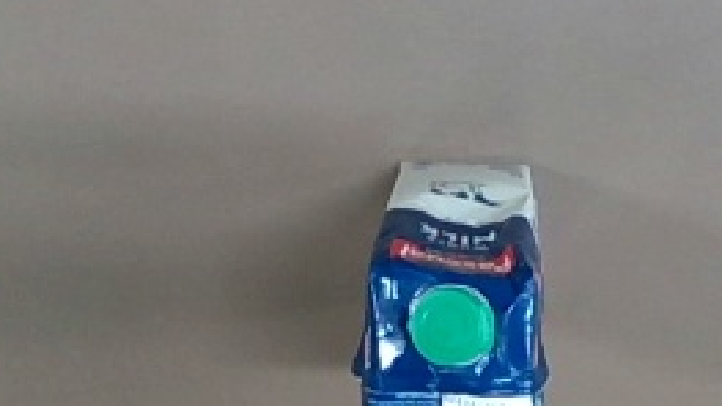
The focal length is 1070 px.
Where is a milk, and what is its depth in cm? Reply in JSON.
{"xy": [451, 338], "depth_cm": 42.1}
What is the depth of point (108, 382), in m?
0.637
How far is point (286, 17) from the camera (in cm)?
61.1
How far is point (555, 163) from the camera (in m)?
0.619
